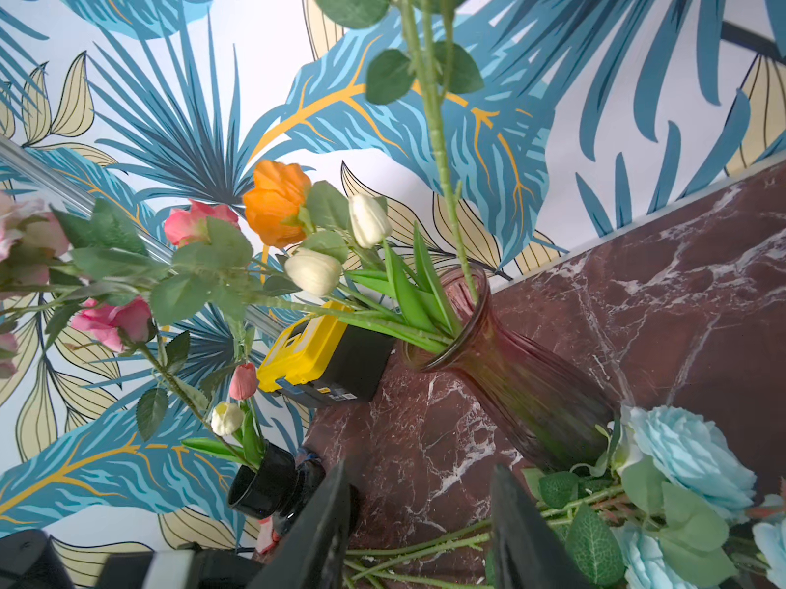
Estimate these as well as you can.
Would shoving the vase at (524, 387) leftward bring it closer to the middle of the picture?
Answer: yes
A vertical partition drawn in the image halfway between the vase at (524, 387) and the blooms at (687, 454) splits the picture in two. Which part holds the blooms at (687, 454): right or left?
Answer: right
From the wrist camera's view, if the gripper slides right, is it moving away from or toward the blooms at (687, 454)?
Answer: toward
